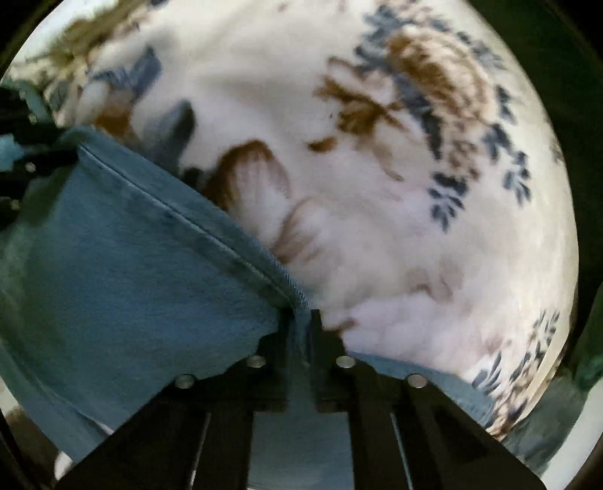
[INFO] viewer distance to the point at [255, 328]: 0.105 meters
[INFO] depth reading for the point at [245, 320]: 0.104 meters
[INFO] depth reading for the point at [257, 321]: 0.105 meters
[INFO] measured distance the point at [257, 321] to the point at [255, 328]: 0.004 meters
